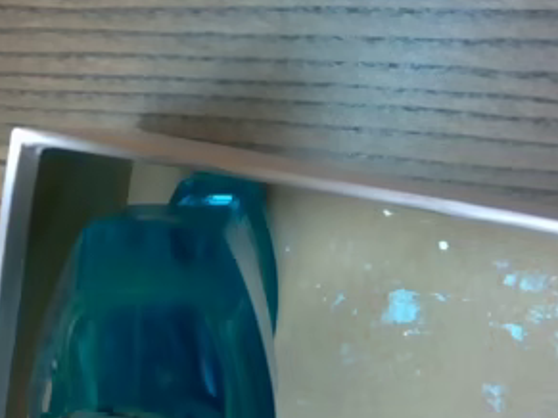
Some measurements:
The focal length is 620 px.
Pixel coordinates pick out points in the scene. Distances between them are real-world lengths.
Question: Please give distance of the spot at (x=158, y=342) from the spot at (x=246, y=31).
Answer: 0.149 m

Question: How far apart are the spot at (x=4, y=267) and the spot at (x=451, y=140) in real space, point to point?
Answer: 0.153 m

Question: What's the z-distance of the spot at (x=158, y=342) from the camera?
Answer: 0.084 m

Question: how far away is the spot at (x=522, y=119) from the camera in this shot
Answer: 0.216 m

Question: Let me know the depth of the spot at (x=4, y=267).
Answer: 0.115 m

